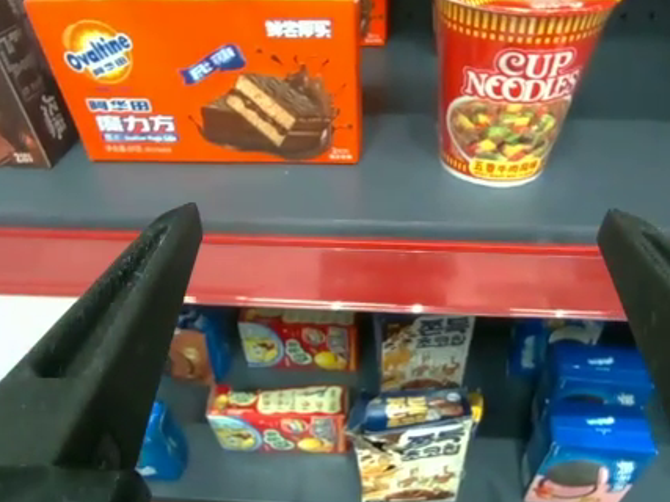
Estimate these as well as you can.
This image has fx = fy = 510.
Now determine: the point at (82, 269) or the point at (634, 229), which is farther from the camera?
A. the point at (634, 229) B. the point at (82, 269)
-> B
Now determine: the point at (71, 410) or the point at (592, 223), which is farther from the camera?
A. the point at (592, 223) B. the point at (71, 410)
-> A
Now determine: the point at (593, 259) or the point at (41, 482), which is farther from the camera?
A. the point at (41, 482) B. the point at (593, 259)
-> B
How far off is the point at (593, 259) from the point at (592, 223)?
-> 0.02 m
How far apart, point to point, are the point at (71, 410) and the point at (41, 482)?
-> 0.01 m
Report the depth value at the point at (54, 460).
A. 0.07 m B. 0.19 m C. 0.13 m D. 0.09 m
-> A
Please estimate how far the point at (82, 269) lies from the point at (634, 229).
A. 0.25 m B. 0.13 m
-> A
